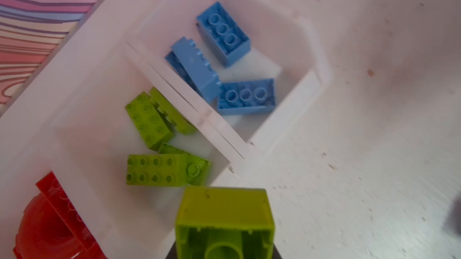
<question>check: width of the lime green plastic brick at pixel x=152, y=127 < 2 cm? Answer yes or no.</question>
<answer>no</answer>
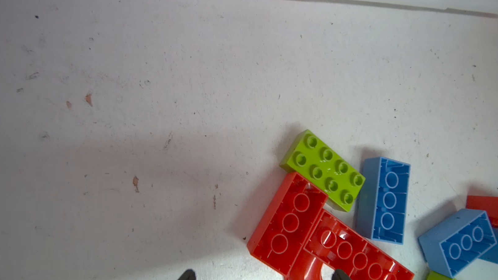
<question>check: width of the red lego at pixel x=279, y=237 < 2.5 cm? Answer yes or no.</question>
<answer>no</answer>
